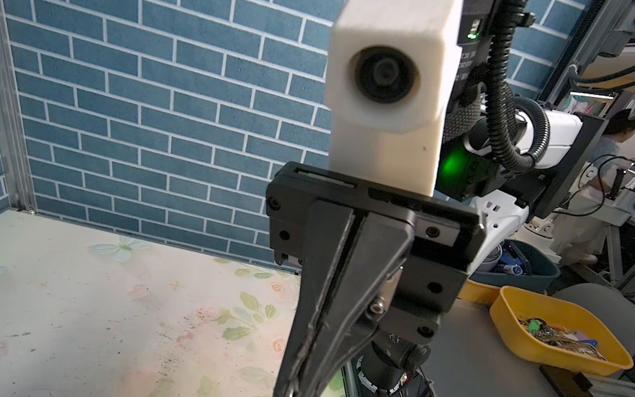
The point at (212, 165) — depth? [cm] Roughly is fine. Leave out the unit. Answer: 65
Please determine how far apart the point at (355, 298) and the point at (111, 95) are. [cm] Roughly is fine. Leave out the unit. Answer: 68
Could you estimate how far the point at (253, 380) is from the camera? [cm] Roughly is fine. Leave out the unit. Answer: 42
